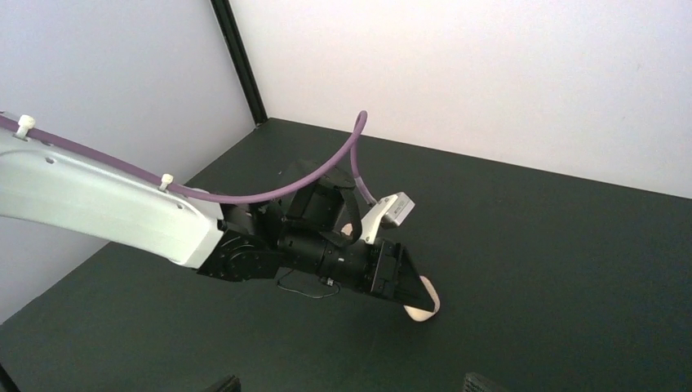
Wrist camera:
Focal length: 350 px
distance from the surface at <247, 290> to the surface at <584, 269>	476 millimetres.
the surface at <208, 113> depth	853 millimetres.
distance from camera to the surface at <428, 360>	416 millimetres.
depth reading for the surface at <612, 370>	378 millimetres.
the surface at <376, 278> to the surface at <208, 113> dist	665 millimetres.
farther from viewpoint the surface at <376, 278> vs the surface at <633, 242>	The surface at <633, 242>.
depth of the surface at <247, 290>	536 millimetres.
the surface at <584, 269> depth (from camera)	471 millimetres.
